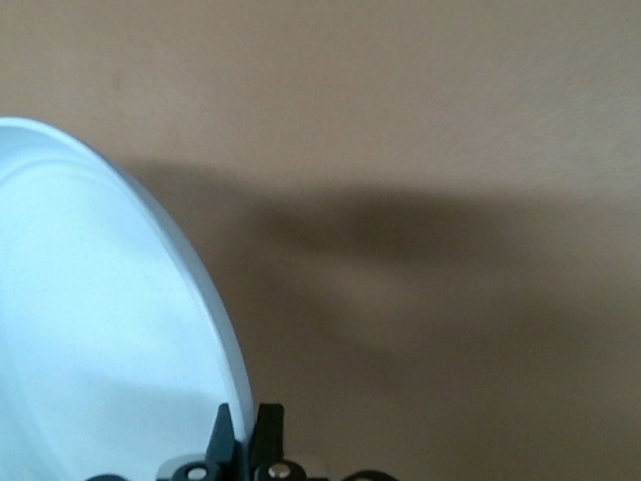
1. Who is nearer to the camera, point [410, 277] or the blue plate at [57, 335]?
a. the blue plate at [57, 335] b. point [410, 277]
a. the blue plate at [57, 335]
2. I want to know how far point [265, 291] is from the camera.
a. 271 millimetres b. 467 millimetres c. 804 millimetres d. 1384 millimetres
a. 271 millimetres
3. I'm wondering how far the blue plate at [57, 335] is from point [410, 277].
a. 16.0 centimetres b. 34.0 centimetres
a. 16.0 centimetres
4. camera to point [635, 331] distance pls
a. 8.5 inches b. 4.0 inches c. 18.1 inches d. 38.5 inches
a. 8.5 inches
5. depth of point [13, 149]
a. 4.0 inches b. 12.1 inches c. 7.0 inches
c. 7.0 inches
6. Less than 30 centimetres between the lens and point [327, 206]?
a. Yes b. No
a. Yes
